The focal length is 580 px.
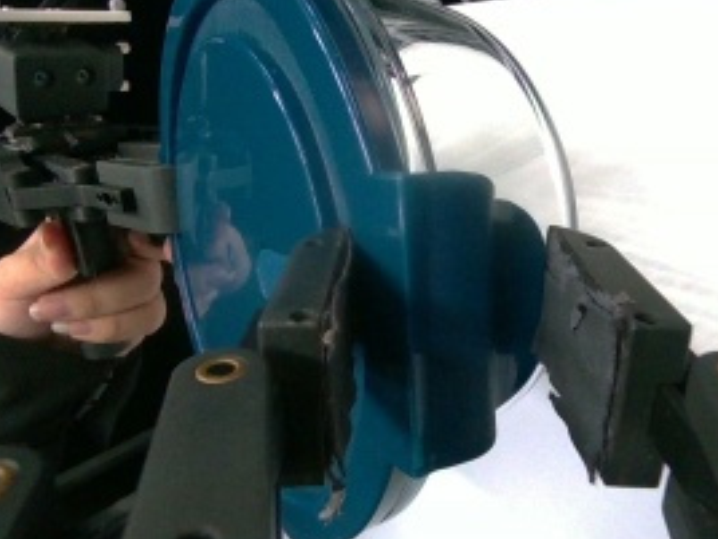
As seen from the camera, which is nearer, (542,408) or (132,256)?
(132,256)

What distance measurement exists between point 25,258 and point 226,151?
5.46 inches

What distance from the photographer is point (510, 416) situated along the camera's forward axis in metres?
0.407

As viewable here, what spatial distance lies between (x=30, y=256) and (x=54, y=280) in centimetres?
1.8

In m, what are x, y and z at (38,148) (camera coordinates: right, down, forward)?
(-0.133, -0.050, 0.247)

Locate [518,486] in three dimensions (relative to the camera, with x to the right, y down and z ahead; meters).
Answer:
(0.104, 0.141, 0.377)

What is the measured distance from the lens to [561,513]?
0.350 metres

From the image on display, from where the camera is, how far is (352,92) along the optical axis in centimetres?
9.4

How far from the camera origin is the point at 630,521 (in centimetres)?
32.2

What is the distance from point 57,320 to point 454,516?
27.7cm

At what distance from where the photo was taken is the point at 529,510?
36.4cm

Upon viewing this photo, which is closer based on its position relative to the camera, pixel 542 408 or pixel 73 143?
pixel 73 143

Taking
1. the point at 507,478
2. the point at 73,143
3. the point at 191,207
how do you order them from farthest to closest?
the point at 507,478 → the point at 73,143 → the point at 191,207

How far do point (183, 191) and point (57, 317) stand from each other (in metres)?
0.103

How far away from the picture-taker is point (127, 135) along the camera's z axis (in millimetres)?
280

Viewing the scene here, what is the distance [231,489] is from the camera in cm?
5.0

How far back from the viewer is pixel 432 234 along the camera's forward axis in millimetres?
88

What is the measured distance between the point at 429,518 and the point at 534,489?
0.266 ft

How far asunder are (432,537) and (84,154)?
1.053 ft

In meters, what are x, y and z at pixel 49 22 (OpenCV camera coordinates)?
(-0.137, -0.109, 0.260)

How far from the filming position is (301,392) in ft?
0.232

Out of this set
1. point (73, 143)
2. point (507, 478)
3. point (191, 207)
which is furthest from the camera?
point (507, 478)
